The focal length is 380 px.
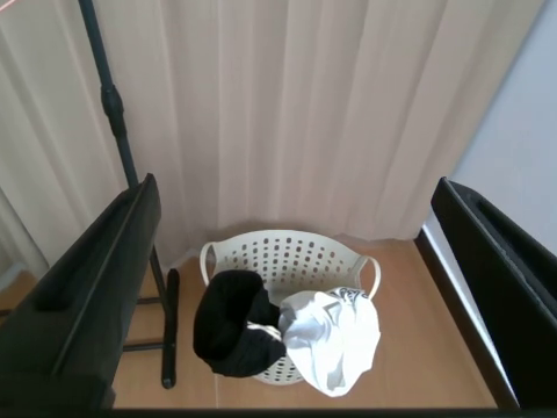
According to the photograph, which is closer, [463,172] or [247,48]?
[247,48]

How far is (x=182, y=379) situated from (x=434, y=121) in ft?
3.564

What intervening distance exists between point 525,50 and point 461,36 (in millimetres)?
190

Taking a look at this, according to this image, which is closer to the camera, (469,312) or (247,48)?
(247,48)

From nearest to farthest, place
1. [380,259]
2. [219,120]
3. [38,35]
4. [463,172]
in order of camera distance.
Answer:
[38,35]
[219,120]
[463,172]
[380,259]

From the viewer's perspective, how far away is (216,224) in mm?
1326

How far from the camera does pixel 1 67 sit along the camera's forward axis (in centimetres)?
84.5

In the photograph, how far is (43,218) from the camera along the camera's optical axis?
3.778ft

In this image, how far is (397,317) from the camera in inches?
53.17

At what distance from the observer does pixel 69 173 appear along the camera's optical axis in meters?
1.024

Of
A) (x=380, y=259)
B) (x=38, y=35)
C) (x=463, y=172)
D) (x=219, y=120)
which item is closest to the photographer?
(x=38, y=35)

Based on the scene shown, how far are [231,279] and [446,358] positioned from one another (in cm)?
81.6

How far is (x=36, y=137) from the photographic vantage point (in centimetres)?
98.7

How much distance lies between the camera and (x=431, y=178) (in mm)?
1326

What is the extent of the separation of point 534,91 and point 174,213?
1088 millimetres

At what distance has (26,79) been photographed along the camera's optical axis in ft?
2.709

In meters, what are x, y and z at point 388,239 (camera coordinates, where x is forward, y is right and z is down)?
(1.582, 0.458, 0.129)

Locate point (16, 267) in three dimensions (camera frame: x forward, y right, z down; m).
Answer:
(1.317, -0.937, 0.210)

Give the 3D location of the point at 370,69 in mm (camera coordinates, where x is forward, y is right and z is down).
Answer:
(975, 238, -360)

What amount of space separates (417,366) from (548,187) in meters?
0.669

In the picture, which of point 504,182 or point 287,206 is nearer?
point 504,182

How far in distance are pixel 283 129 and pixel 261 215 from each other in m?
0.390

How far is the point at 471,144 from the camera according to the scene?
4.001 feet
